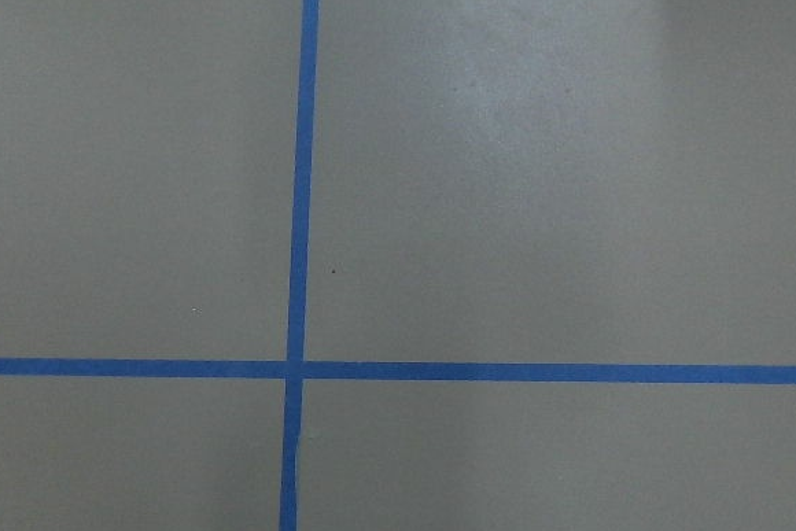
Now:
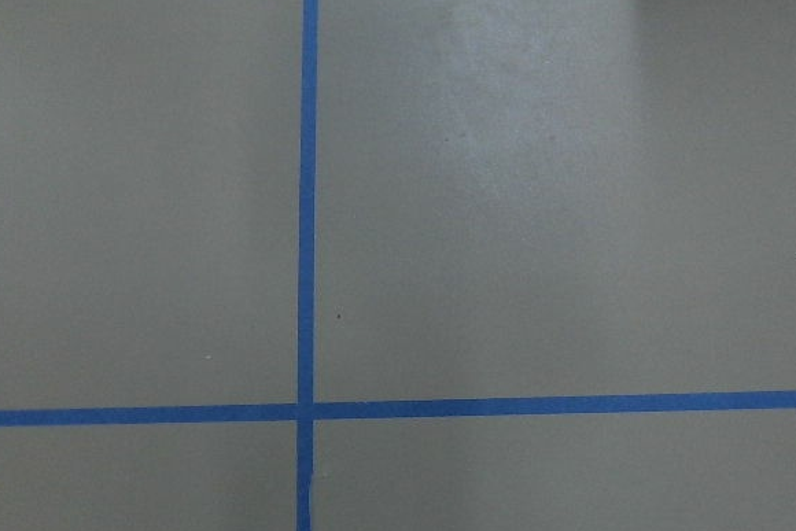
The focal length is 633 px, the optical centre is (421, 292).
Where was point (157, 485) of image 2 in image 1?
[137, 440]
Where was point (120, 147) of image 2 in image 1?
[106, 84]
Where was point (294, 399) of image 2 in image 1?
[283, 357]
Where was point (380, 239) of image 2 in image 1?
[380, 192]
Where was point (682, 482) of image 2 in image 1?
[686, 457]
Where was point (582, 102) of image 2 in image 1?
[600, 53]
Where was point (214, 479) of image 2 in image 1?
[197, 436]
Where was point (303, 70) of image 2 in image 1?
[305, 8]
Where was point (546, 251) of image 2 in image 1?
[555, 211]
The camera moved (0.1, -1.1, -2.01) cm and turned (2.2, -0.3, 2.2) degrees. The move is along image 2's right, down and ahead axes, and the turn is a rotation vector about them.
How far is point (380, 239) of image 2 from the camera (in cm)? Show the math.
In image 1: (380, 192)
Lens distortion: small
Corrected for the turn = (380, 192) rotated by (-2.2, 0.3, -2.2) degrees = (380, 218)
Disparity in y = 218 − 239 = -21 px
Pixels from centre = 218 − 292 = -74 px
Depth = (focal length × move down − pixels from centre × move ahead) ÷ disparity = (633 × (-1.1) − (-74) × (-2.01)) ÷ (-21) = (-696.3 − 148.74) ÷ (-21) = -845.04 ÷ (-21) = 40.2 cm
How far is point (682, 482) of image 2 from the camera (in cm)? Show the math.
In image 1: (686, 457)
Lens distortion: small
Corrected for the turn = (686, 457) rotated by (-2.2, 0.3, -2.2) degrees = (699, 473)
Disparity in x = 699 − 682 = 17 px
Pixels from centre = 699 − 421 = 278 px
Depth = (focal length × move right − pixels from centre × move ahead) ÷ disparity = (633 × 0.1 − 278 × (-2.01)) ÷ 17 = (63.3 − (-558.78)) ÷ 17 = 622.08 ÷ 17 = 36.6 cm
